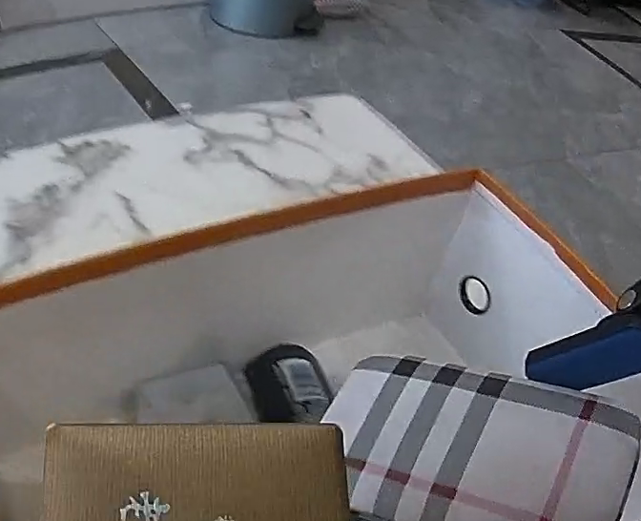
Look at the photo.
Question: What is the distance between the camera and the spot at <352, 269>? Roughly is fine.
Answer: I'd estimate 36 centimetres.

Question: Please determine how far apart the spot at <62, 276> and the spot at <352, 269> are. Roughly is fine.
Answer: About 16 centimetres apart.

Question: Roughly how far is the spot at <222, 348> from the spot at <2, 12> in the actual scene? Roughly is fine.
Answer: That's roughly 143 centimetres.

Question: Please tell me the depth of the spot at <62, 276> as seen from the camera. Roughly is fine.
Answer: 26 centimetres, roughly.

